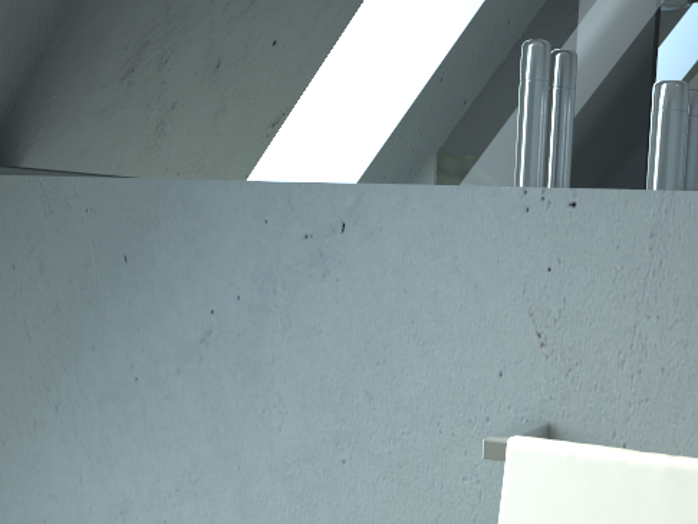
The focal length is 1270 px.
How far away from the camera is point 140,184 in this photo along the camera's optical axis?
2.34 m

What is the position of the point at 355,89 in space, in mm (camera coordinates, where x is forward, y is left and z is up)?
(2261, -10, 299)

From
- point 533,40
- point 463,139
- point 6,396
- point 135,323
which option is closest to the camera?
point 533,40

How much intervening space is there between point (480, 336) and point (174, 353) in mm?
598

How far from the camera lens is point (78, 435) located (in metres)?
2.43

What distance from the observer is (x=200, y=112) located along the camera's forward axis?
7.92ft

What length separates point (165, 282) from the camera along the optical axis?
232 centimetres

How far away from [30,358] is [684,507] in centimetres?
134

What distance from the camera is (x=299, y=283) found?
2.19 metres

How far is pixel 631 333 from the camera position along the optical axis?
193 centimetres

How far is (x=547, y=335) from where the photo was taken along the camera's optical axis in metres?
1.99

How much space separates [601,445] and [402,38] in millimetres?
819

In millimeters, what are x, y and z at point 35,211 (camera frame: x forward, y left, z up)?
(2455, 607, 97)

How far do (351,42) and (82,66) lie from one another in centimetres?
60

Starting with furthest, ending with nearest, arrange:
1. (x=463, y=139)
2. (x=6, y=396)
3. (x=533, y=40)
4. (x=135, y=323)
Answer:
(x=6, y=396) > (x=135, y=323) > (x=463, y=139) > (x=533, y=40)

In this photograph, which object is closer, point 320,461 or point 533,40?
point 533,40

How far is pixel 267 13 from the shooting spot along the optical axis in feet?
7.67

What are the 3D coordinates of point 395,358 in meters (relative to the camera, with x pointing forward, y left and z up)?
(2.11, -0.08, -0.16)

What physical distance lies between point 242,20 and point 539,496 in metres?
1.07

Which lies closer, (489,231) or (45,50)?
(489,231)

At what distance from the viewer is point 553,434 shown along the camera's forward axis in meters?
1.98

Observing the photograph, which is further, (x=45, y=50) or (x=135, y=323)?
(x=45, y=50)

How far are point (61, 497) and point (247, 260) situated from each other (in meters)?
0.64
